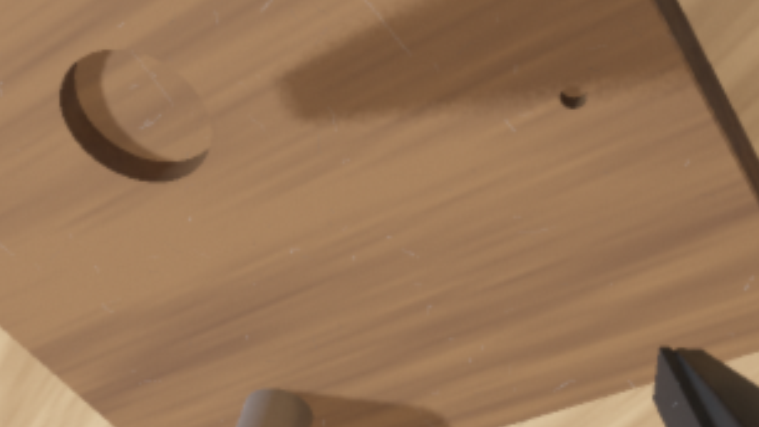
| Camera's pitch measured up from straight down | 40° |
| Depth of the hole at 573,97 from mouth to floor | 0.3 centimeters |
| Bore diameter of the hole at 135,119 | 2.6 centimeters |
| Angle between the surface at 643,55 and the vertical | 90° |
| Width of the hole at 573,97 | 0.4 centimeters |
